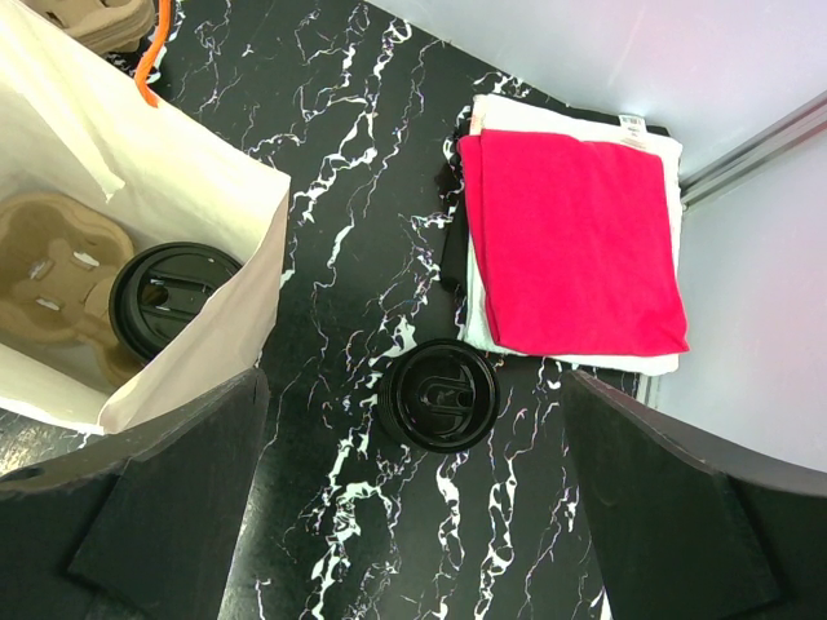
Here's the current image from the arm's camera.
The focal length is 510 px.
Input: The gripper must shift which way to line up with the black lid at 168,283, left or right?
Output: Left
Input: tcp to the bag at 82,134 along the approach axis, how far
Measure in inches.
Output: 6.0in
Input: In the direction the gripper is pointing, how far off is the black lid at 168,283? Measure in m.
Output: 0.135m
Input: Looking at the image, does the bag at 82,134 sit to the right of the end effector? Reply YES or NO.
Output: NO
